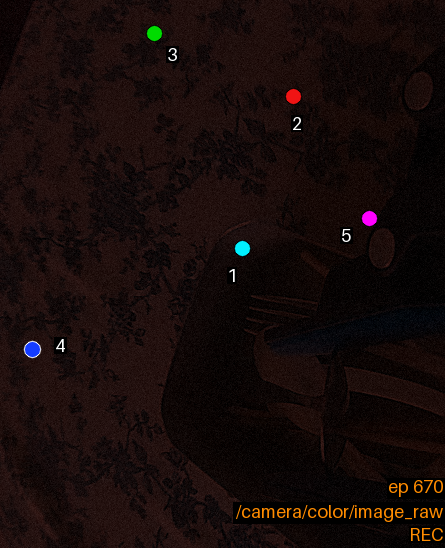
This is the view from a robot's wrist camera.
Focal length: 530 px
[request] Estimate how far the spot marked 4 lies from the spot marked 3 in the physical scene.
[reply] That's roughly 30 centimeters.
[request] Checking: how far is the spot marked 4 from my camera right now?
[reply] The depth is 46 centimeters.
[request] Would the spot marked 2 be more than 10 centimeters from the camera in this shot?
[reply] yes
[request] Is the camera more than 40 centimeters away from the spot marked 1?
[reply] no
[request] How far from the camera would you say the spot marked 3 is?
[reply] Its depth is about 40 centimeters.
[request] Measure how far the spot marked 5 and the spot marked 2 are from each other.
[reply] 9 centimeters
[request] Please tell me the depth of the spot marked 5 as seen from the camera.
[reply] Looks like 27 centimeters.
